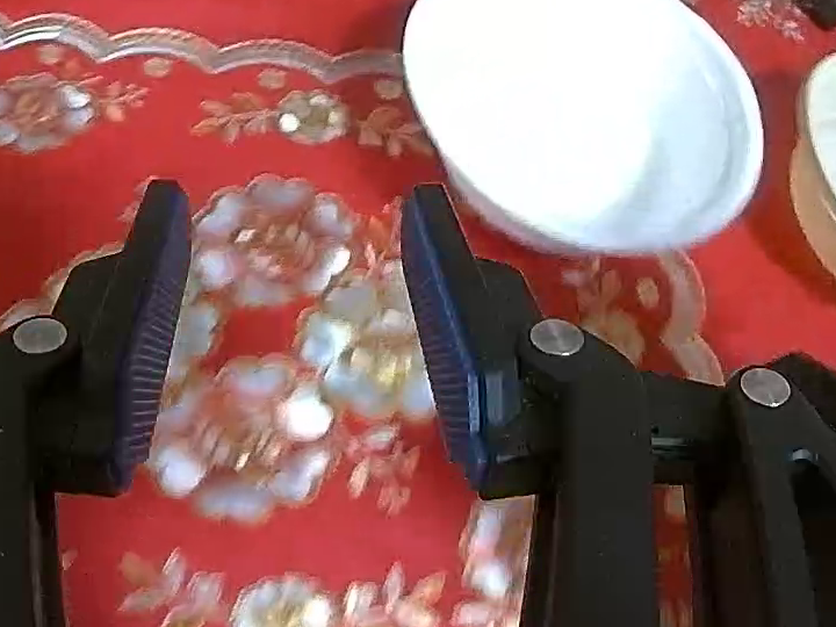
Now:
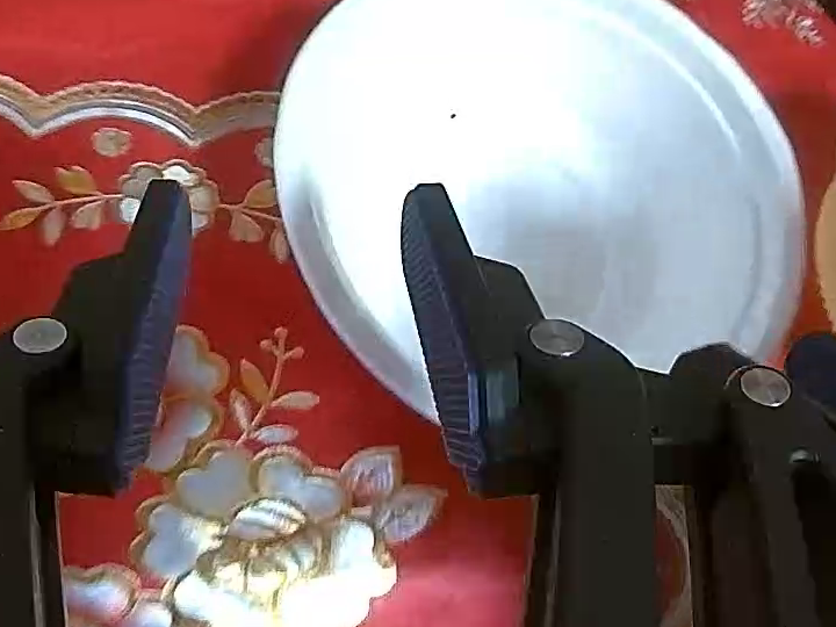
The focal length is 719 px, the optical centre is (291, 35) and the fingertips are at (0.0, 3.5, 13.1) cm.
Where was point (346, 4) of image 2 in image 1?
out of view
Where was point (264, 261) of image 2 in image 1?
[383, 157]
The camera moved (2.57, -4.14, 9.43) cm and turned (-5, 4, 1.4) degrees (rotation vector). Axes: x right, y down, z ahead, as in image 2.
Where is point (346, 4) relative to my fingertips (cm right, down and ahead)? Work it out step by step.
Match in image 1: out of view, so can't triangulate
Estimated depth ≈ 19.4 cm
Right of the camera = (x - centre x) * depth / focal length = (346 - 291) * 19.4 / 719 = 1.5 cm
Down from the camera = (y - centre y) * depth / focal length = (4 - 35) * 19.4 / 719 = -0.8 cm
From the fingertips = (right, down, depth) - fingertips = (1.5, -0.8, 19.4) - (0.0, 3.5, 13.1) = (1.5, -4.3, 6.3) cm
Between the fingers? no
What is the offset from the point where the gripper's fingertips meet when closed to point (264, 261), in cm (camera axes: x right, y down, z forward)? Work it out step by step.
Match in image 1: (383, 157)
Lens distortion: small
Corrected for the turn = (383, 157) rotated by (5, -4, -1.4) degrees = (334, 91)
Disparity in y = 91 - 261 = -170 px
Pixels from centre = 91 - 35 = 56 px
Depth = (focal length * move down - pixels from centre * move ahead) / disparity = (719 * (-4.14) - 56 * 9.43) / (-170) = (-2976.66 - 528.08) / (-170) = -3504.74 / (-170) = 20.6 cm
Right of the camera ≈ -0.8 cm
Down from the camera ≈ 6.7 cm
From the fingertips = (right, down, depth) - fingertips = (-0.8, 6.7, 20.6) - (0.0, 3.5, 13.1) = (-0.8, 3.2, 7.5) cm
Between the fingers? no
